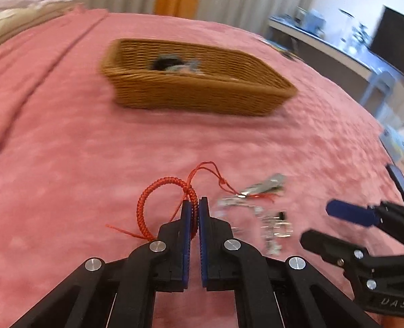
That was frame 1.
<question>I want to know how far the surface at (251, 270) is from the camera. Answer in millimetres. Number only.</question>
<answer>65</answer>
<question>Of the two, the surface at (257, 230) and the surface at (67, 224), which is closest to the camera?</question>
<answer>surface at (67, 224)</answer>
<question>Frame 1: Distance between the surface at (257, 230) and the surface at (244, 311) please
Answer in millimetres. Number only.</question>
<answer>122</answer>
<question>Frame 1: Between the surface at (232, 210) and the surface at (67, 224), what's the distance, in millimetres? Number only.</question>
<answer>136</answer>
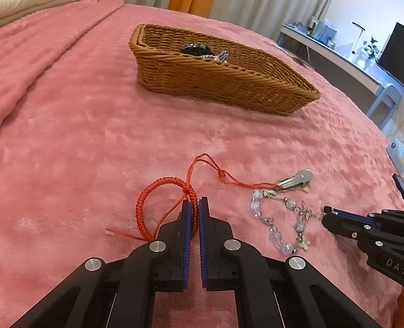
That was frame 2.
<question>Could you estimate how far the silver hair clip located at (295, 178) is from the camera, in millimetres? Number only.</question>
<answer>193</answer>
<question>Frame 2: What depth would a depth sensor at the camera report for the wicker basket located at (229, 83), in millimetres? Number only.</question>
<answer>242</answer>
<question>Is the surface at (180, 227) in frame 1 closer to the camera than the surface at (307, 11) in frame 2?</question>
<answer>Yes.</answer>
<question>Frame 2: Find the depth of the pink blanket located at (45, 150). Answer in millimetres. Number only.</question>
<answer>131</answer>
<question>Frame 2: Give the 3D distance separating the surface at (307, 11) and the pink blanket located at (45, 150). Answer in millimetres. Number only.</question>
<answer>2745</answer>
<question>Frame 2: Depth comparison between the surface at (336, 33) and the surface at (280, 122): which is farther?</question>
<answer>surface at (336, 33)</answer>
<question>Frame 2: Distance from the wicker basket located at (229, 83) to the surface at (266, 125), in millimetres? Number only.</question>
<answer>74</answer>
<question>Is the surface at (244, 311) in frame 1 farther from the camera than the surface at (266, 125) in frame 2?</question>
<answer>No.</answer>
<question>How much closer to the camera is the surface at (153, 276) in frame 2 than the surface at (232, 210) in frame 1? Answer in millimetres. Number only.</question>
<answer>110</answer>
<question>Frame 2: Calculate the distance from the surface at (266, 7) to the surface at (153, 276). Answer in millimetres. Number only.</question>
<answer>2429</answer>
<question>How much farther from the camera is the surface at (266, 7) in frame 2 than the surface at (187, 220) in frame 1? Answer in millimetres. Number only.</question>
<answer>1557</answer>
